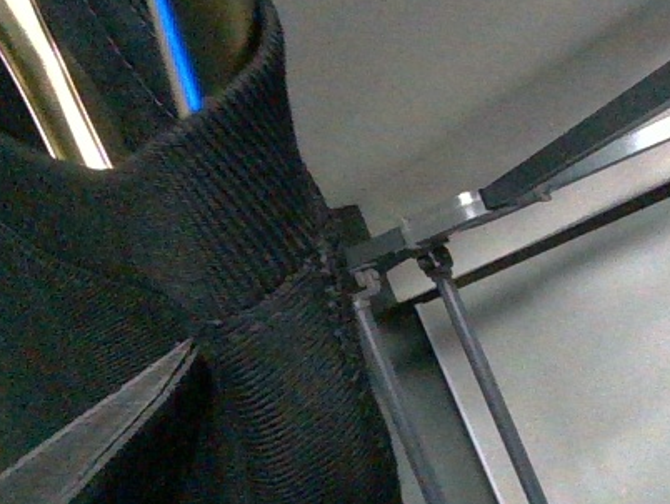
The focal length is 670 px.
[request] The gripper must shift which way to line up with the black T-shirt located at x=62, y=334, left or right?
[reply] left
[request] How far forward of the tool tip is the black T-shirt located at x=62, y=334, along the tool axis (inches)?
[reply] ~0.7 inches
